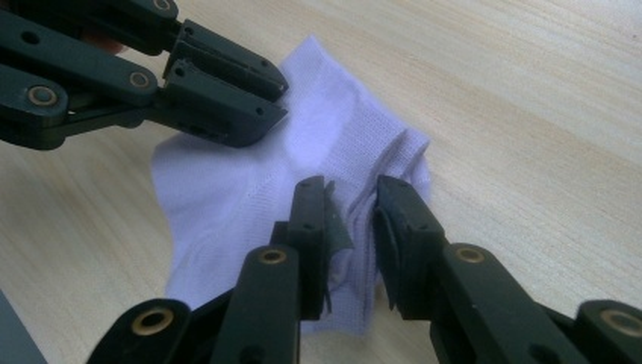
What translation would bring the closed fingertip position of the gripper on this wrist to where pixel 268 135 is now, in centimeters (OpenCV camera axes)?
(-2.7, -2.3, 0.4)

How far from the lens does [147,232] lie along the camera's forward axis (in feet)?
0.463

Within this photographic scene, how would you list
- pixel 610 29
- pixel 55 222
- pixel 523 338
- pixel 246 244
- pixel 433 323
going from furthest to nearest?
1. pixel 55 222
2. pixel 610 29
3. pixel 246 244
4. pixel 433 323
5. pixel 523 338

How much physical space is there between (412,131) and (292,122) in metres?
0.040

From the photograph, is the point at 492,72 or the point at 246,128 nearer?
the point at 246,128

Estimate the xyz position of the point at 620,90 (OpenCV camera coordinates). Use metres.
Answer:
(0.108, -0.033, 0.118)

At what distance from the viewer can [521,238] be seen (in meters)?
0.110

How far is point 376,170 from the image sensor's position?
97mm

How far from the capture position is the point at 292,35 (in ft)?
0.512

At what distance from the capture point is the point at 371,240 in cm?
9.3

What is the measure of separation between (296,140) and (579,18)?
12.2cm

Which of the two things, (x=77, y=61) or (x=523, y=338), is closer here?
(x=523, y=338)

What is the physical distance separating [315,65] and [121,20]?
64 millimetres

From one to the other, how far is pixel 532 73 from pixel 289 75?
9.3 centimetres

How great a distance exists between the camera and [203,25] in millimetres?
170

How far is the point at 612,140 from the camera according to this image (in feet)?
0.372

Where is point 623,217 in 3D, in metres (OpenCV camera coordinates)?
(0.098, 0.012, 0.106)

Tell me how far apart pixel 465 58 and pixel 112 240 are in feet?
0.554

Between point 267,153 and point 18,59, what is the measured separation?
0.068 meters

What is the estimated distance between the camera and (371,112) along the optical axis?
10.1cm

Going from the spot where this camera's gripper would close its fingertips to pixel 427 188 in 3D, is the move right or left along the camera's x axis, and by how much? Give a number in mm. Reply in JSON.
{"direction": "right", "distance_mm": 31}

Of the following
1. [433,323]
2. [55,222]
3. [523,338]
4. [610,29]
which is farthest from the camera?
[55,222]

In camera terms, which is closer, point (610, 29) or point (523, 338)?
point (523, 338)

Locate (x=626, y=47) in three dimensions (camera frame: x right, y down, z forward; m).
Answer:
(0.113, -0.050, 0.122)

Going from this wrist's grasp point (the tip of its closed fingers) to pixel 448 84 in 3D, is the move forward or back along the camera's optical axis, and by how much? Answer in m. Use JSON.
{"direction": "forward", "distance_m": 0.020}

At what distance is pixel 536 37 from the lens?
0.427 feet

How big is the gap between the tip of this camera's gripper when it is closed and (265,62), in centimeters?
5.6
